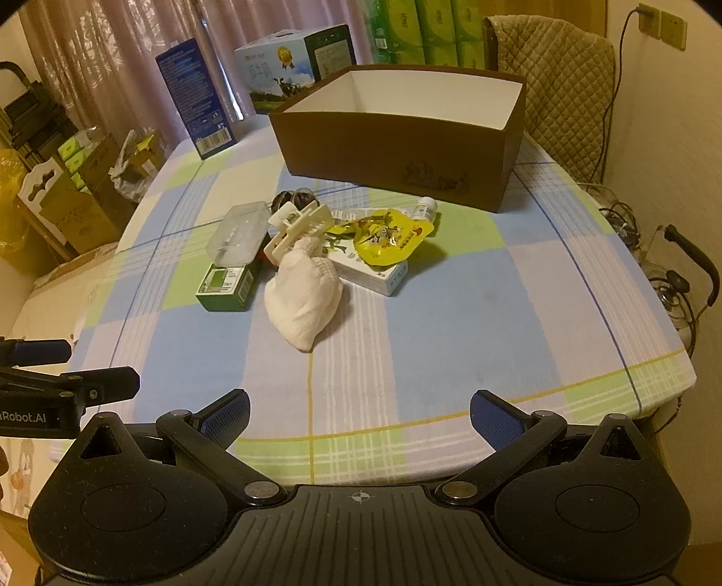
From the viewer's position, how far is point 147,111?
1277 mm

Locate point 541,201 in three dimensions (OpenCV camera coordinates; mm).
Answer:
(241, -148, 386)

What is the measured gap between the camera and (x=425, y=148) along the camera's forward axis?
1.179 feet

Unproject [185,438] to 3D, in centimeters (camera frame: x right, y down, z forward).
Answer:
(-4.5, 3.2, 7.4)

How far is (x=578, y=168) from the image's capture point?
2.665 feet

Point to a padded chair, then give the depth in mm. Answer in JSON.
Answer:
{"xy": [555, 76], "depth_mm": 609}

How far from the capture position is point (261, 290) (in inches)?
14.91

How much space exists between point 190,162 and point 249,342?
1.858 ft

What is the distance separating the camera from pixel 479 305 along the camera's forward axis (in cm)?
31.3

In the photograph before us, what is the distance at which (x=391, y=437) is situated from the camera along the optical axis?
257 mm

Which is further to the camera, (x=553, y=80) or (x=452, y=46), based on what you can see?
(x=553, y=80)

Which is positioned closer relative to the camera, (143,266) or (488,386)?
(488,386)

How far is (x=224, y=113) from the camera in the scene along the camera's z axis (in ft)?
1.935

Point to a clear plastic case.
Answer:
(237, 235)

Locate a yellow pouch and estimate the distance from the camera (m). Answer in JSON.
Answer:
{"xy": [387, 237], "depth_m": 0.346}

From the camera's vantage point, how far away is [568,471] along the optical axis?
0.184 feet

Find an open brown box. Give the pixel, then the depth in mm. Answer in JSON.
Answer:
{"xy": [397, 149], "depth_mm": 380}

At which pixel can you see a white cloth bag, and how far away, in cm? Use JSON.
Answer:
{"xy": [304, 293], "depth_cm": 30.0}

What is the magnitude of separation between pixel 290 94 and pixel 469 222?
51.6cm

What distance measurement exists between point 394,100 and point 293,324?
0.498 meters

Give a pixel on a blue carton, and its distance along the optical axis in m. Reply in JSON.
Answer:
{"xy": [196, 99], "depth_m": 0.533}

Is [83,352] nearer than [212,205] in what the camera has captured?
Yes

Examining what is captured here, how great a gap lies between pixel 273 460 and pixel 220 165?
59.0 centimetres
